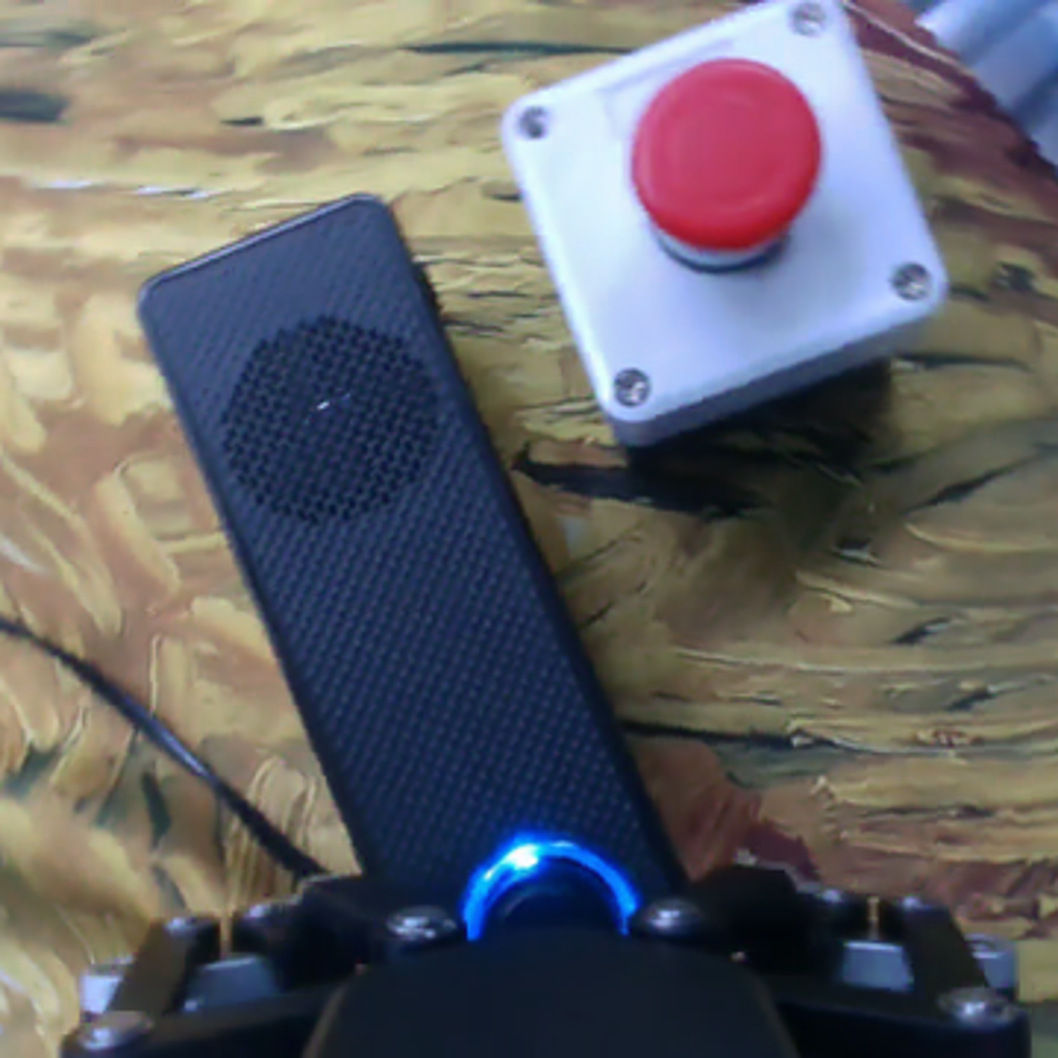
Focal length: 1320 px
Measured against the speaker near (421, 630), the red push button falls to the right in the image.
Sliding the speaker over to the red push button would move it in the image in this vertical direction: up.
